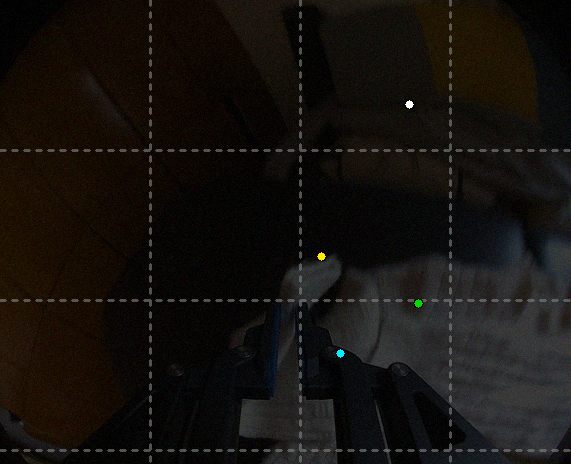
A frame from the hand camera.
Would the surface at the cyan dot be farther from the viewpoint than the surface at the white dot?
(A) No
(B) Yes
(A)
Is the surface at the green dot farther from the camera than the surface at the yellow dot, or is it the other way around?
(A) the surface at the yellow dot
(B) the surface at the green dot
(A)
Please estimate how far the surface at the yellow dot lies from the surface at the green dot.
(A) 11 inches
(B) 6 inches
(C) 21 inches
(B)
